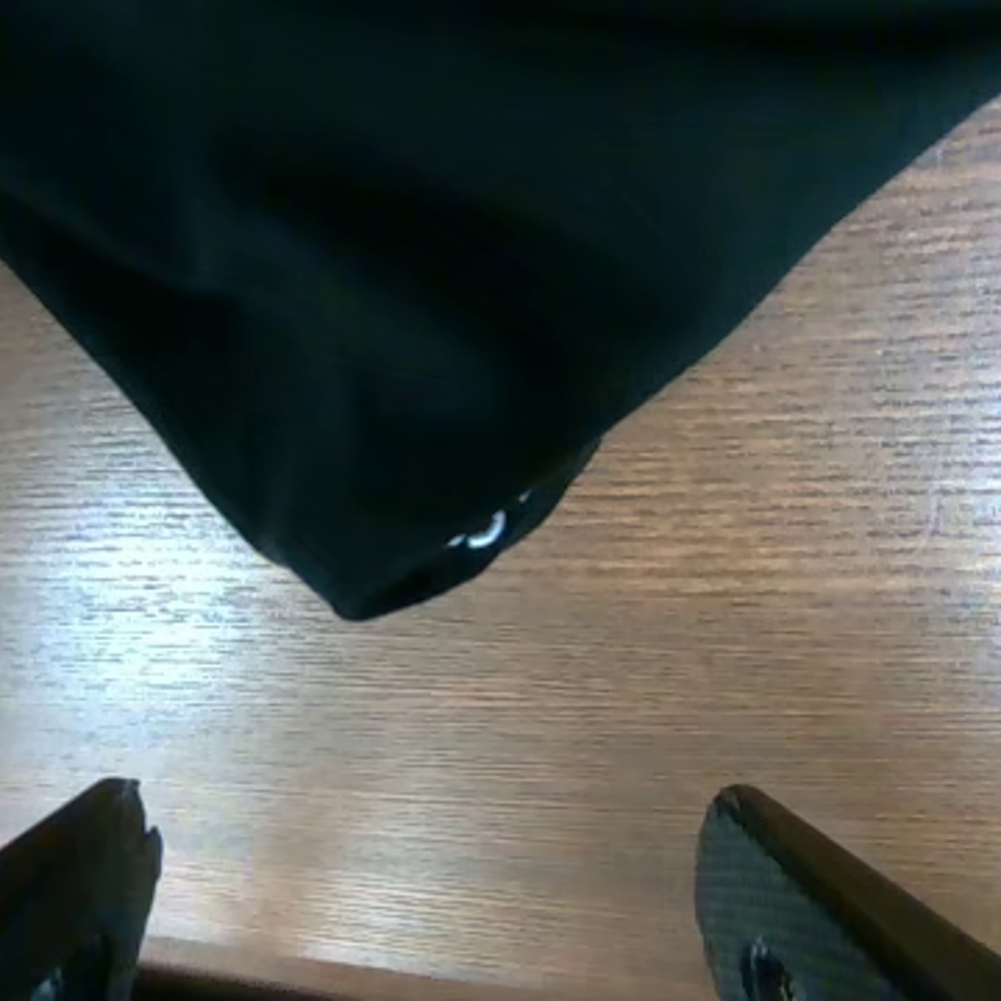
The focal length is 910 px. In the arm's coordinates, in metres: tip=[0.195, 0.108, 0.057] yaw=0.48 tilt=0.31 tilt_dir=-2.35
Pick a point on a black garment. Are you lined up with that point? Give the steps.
Black garment: pixel (390, 223)
Where the gripper would land: (544, 508)
Error right in the picture ≈ -0.020 m
Error up in the picture ≈ 0.050 m
Picture right, in the arm's axes = (cos(yaw), sin(yaw)) = (cos(0.48), sin(0.48)) = (0.887, 0.462)
Picture up, in the arm's axes = (-sin(yaw), cos(yaw)) = (-0.462, 0.887)
Move = error right × picture right + error up × picture up = -0.020 × (0.887, 0.462) + 0.050 × (-0.462, 0.887) = (-0.041, 0.035) m
Goal = tip + move = (0.195, 0.108) + (-0.041, 0.035) = (0.154, 0.143) m
Length of the move = √((-0.041)² + 0.035²) = 0.054 m
Lined up (within 0.02 m)? 0.054 ≥ 0.02, so no
